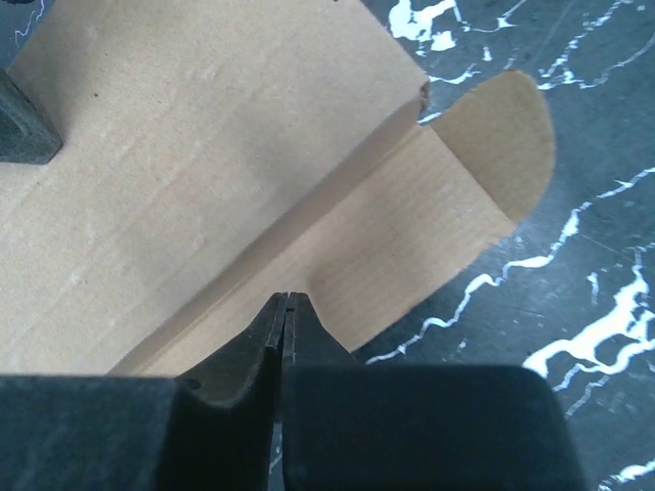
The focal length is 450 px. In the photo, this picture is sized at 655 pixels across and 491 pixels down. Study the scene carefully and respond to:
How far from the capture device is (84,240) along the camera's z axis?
0.133 metres

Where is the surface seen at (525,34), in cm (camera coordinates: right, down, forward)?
(6.6, -7.0, 14.9)

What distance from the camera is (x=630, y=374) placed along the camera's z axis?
0.528 feet

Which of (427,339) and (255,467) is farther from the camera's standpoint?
(427,339)

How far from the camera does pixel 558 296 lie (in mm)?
161

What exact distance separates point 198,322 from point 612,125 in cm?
17.0

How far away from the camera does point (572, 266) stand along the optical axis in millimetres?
159

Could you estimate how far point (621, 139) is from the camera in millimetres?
149

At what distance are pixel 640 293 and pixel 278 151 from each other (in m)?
0.133

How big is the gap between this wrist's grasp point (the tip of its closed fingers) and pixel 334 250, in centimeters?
3.4

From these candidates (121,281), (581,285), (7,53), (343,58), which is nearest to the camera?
(343,58)

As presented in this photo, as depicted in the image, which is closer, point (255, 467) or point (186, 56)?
point (255, 467)

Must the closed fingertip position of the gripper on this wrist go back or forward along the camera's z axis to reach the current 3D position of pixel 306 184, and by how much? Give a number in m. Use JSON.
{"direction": "back", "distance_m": 0.031}

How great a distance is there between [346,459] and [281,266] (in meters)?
0.149

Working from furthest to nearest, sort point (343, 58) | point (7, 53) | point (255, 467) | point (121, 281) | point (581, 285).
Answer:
point (7, 53) > point (581, 285) > point (121, 281) > point (343, 58) > point (255, 467)

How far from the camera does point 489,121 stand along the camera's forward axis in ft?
0.496

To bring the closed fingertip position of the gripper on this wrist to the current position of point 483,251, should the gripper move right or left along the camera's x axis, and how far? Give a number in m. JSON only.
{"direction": "right", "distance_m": 0.070}

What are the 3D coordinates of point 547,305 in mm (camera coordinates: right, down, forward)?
(79, 22, 162)

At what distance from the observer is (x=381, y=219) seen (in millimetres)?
168

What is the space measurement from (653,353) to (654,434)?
1.22 inches

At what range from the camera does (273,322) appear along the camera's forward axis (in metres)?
0.111

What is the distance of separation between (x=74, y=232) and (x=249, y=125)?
2.58 inches

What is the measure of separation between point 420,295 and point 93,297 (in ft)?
0.372

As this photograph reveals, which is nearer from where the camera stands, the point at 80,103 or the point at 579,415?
the point at 80,103

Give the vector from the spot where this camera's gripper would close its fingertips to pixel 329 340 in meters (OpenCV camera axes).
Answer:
(0.014, 0.002, -0.049)

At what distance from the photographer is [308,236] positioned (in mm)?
173

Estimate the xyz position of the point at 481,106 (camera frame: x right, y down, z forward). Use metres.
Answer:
(0.052, -0.047, 0.151)
